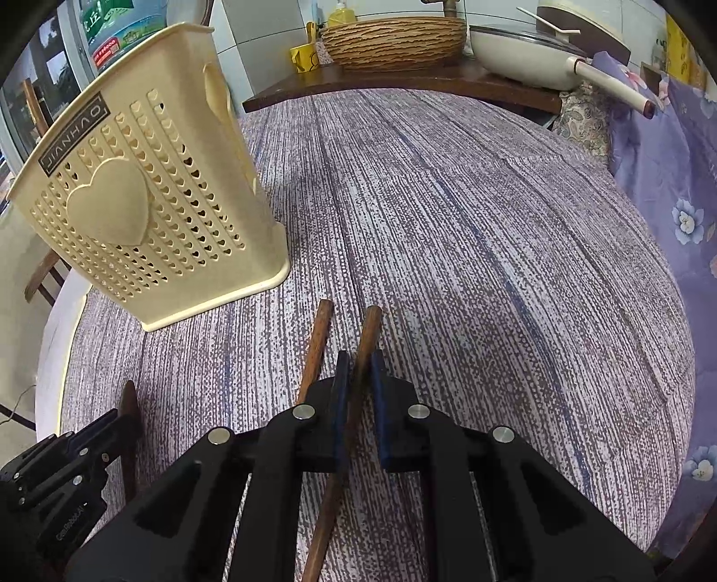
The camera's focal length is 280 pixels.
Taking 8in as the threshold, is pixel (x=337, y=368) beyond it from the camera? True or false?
false

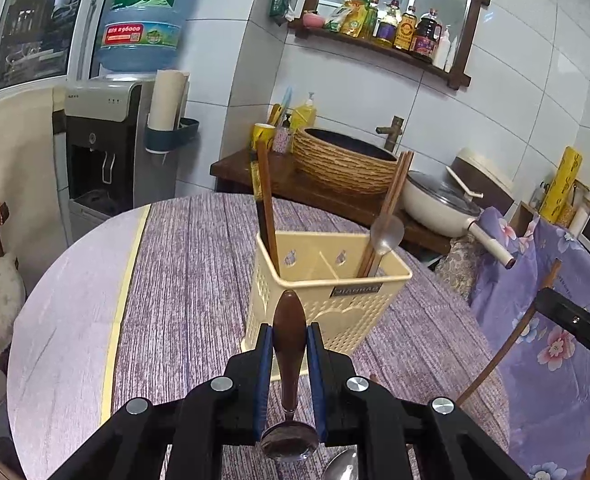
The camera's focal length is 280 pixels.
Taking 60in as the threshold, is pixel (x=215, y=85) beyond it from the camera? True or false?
false

